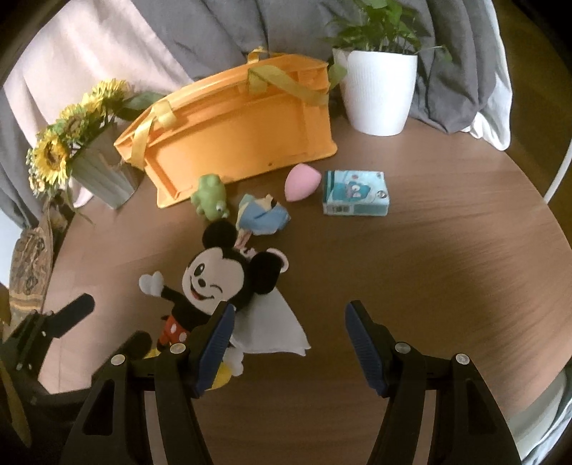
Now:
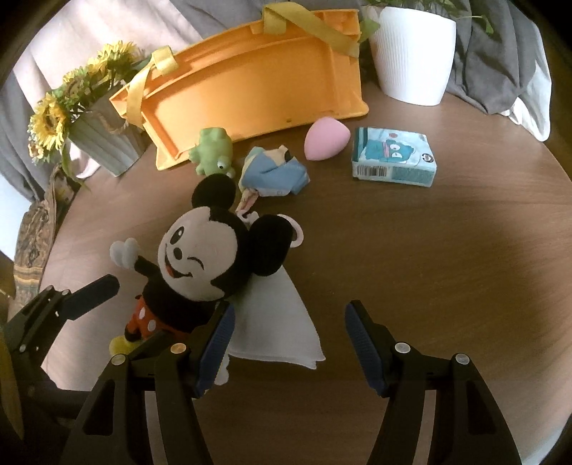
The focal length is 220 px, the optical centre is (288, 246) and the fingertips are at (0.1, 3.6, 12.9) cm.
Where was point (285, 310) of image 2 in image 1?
[279, 318]
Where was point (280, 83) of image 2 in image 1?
[262, 133]
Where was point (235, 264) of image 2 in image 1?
[243, 287]
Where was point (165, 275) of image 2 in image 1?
[191, 299]
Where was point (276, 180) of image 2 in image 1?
[266, 222]
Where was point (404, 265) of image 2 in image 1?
[364, 279]
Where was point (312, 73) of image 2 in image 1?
[289, 123]
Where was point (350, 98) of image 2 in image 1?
[321, 142]
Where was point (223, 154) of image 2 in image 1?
[220, 199]
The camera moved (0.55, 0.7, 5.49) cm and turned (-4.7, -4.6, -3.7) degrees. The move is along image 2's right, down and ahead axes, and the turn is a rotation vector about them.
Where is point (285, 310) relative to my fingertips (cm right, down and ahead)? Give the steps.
Match in image 1: (279, 318)
Lens distortion: too large to triangulate
Depth ≈ 11.7 cm
Right of the camera = (x - centre x) · depth / focal length = (285 - 288) · 11.7 / 220 = -0.2 cm
Down from the camera = (y - centre y) · depth / focal length = (310 - 246) · 11.7 / 220 = 3.4 cm
From the fingertips = (right, down, depth) - fingertips = (-0.2, 3.4, 11.7) - (0.1, 3.6, 12.9) = (-0.3, -0.2, -1.2) cm
Between the fingers? yes
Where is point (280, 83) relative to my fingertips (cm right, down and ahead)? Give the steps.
Match in image 1: (262, 133)
Lens distortion: too large to triangulate
Depth ≈ 18.4 cm
Right of the camera ≈ -0.9 cm
Down from the camera ≈ -17.1 cm
From the fingertips = (right, down, depth) - fingertips = (-0.9, -17.1, 18.4) - (0.1, 3.6, 12.9) = (-1.0, -20.7, 5.5) cm
Between the fingers? no
